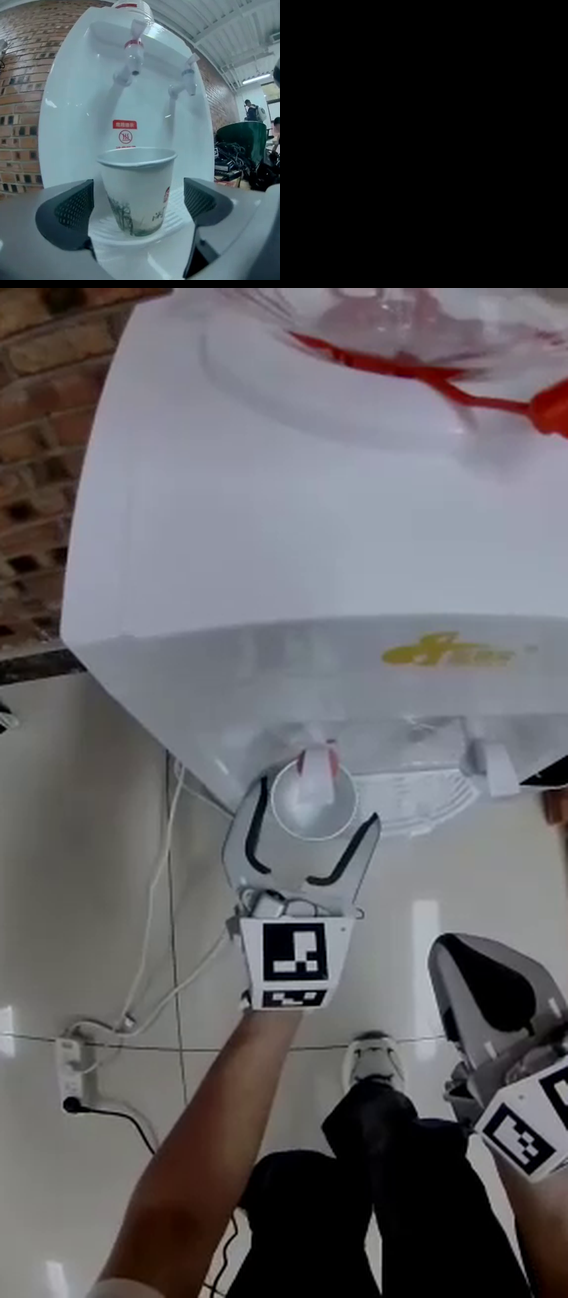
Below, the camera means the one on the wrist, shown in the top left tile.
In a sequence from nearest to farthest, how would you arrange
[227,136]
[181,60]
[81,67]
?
[81,67] → [181,60] → [227,136]

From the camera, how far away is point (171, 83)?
0.141 meters

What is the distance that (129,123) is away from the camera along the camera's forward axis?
0.395 ft

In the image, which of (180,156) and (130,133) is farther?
(180,156)

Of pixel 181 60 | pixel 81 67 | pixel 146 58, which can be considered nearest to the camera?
pixel 81 67

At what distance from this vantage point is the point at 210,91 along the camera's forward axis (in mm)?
1156

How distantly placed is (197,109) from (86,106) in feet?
0.641

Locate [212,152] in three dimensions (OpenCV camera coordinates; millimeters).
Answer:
(161, 30, 174)

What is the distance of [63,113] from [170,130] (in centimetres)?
14.4

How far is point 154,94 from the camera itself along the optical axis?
0.431 ft

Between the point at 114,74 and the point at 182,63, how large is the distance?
0.512ft

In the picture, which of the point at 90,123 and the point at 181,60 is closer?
the point at 90,123

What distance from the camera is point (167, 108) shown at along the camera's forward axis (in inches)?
5.53

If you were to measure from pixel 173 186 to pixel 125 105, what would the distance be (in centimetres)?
14.4

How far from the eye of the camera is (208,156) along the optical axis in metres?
0.170

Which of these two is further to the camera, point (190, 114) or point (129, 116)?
point (190, 114)

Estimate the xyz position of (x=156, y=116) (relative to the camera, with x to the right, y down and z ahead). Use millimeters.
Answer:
(24, -36, 133)

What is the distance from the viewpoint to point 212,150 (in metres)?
0.174

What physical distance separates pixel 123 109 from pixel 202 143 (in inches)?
6.39

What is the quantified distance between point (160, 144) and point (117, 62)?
13.2 cm

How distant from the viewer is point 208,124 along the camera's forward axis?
177 mm

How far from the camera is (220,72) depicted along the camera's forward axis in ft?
6.035

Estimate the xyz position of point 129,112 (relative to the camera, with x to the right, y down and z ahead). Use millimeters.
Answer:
(-14, -36, 117)
